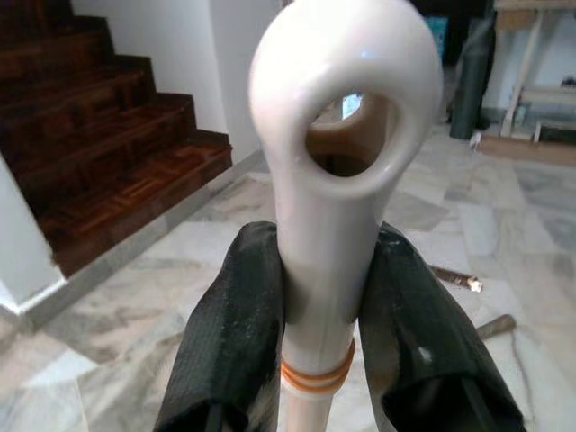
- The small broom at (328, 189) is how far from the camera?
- 2.4 inches.
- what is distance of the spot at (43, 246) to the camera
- 42.0 inches.
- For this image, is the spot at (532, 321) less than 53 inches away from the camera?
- Yes.
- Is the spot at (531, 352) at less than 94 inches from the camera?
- Yes.
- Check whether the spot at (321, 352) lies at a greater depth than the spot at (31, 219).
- No.
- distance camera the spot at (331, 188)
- 2.4 inches.
